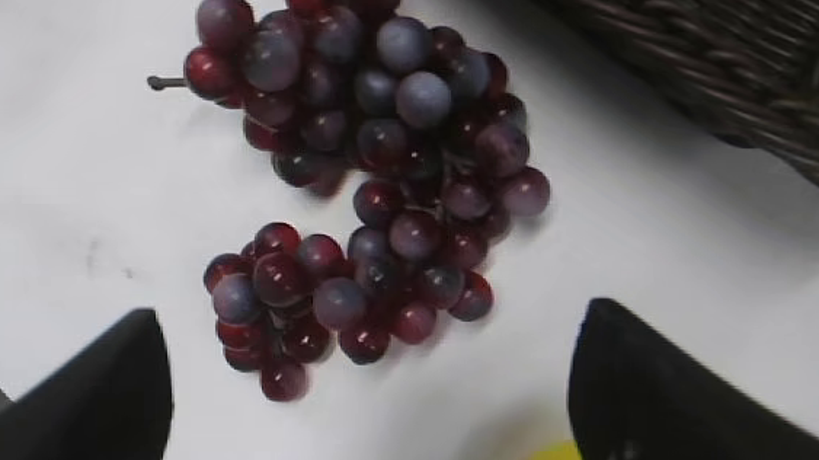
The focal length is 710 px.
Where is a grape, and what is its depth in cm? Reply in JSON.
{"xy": [223, 15], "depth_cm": 22.6}
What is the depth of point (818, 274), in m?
0.262
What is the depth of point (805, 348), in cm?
26.1
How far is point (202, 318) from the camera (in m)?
0.298
